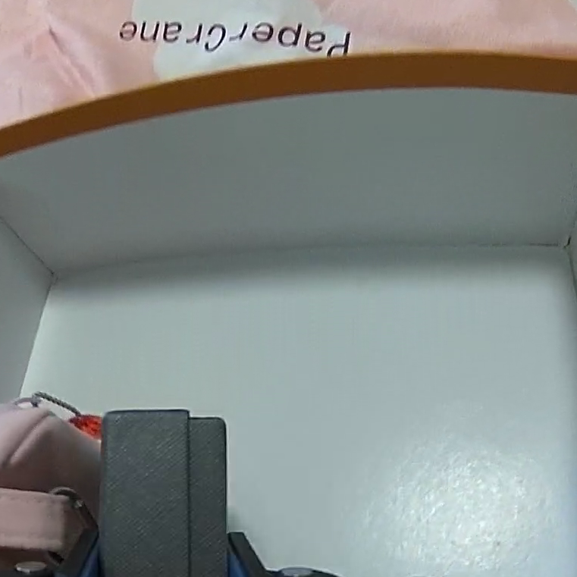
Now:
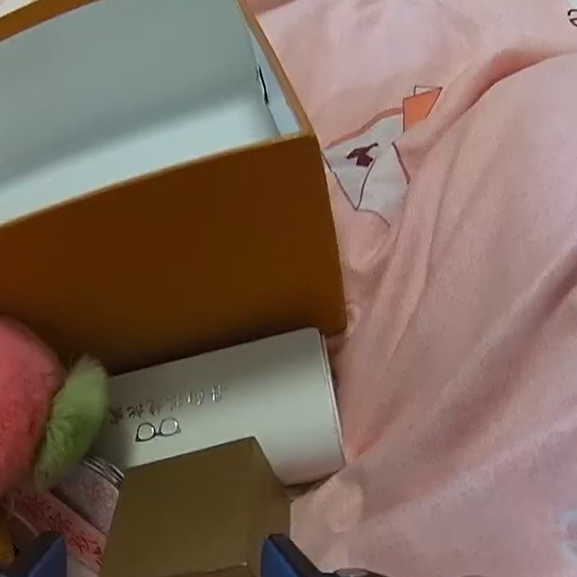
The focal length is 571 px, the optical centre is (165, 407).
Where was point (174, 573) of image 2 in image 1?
out of view
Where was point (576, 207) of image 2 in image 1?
out of view
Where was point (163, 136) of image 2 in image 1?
[435, 292]
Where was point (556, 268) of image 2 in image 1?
out of view
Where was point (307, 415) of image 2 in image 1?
out of view
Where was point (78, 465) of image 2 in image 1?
out of view
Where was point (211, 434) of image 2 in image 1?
out of view
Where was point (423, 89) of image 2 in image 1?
out of view
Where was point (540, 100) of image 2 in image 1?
out of view
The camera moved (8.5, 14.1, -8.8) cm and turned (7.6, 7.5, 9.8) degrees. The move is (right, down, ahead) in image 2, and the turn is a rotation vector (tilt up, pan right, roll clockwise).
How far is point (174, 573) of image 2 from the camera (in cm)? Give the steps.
Match in image 1: out of view, so can't triangulate
Depth by eye: about 18.2 cm
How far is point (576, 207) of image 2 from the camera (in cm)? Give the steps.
Match in image 1: out of view, so can't triangulate
Depth by eye: about 14.2 cm
